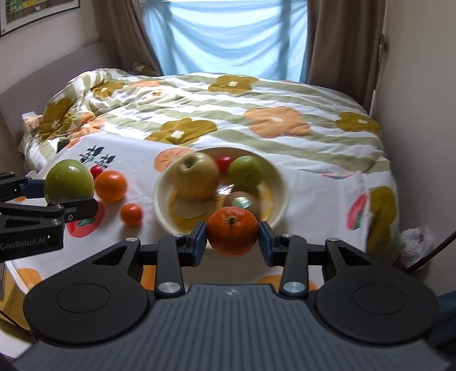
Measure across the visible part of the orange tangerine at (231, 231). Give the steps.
Real size ~ 3.2 cm
Edge pixels: (230, 256), (234, 206)
Size in the image = sqrt((234 - 230)**2 + (256 - 206)**2) = 50 px
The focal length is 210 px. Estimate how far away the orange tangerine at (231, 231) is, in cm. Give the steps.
Depth = focal length * real size / size in the image = 210 * 3.2 / 50 = 13.4 cm
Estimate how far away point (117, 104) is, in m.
1.079
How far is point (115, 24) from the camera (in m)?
1.269
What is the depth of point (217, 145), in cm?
73.1
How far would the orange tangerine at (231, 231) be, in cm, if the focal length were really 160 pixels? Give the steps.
Depth = focal length * real size / size in the image = 160 * 3.2 / 50 = 10.2 cm
